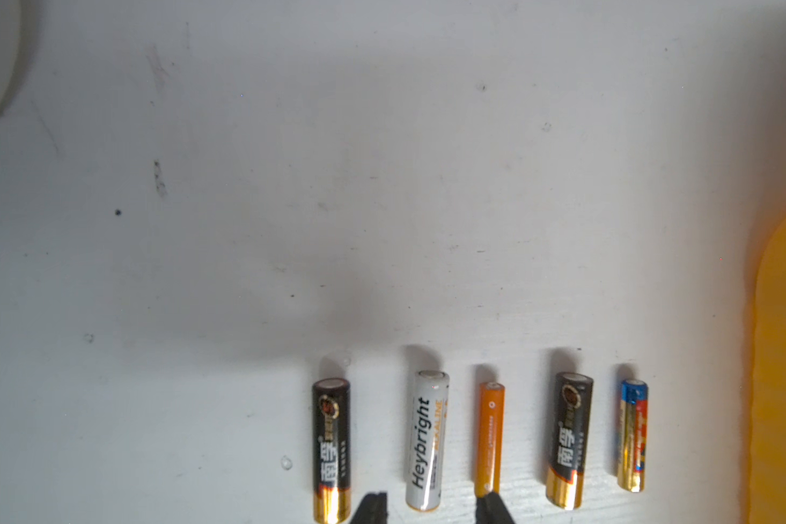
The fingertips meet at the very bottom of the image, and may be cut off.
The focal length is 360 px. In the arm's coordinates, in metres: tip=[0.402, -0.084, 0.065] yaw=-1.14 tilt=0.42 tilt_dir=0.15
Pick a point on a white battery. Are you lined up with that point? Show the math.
White battery: at (426, 440)
Spot straight below the gripper: (422, 442)
Gap right in the picture ≈ 0.002 m
Gap up in the picture ≈ 0.001 m
Picture right, in the arm's axes = (cos(yaw), sin(yaw)) = (cos(-1.14), sin(-1.14)) = (0.418, -0.909)
Picture up, in the arm's axes = (-sin(yaw), cos(yaw)) = (0.909, 0.418)
Move = gap right × picture right + gap up × picture up = 0.002 × (0.418, -0.909) + 0.001 × (0.909, 0.418) = (0.002, -0.001) m
Target = tip + move = (0.402, -0.084) + (0.002, -0.001) = (0.404, -0.085) m
Length of the move = √(0.002² + (-0.001)²) = 0.002 m
Lined up (within 0.02 m)? 0.002 < 0.02, so yes
